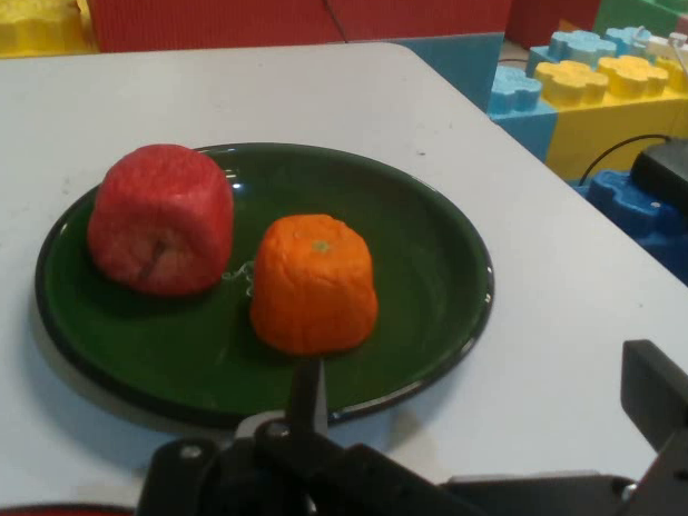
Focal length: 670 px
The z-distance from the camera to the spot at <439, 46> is 101.8 cm.
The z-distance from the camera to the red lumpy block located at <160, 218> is 31.2 cm.
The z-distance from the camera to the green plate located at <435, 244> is 38.1 cm.
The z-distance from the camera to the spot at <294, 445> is 12.7 cm.
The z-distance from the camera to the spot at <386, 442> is 28.8 cm.
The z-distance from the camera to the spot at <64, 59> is 58.1 cm.
